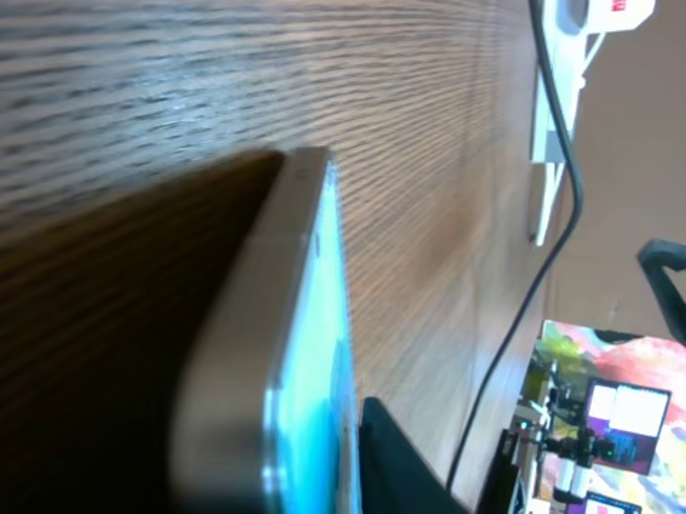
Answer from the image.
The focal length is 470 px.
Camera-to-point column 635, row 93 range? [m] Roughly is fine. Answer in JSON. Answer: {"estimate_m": 0.71}
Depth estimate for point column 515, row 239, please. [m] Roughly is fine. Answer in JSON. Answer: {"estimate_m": 0.37}
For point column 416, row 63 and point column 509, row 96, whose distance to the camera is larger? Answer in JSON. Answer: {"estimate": "point column 509, row 96"}
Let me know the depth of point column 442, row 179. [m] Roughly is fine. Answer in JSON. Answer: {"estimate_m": 0.18}
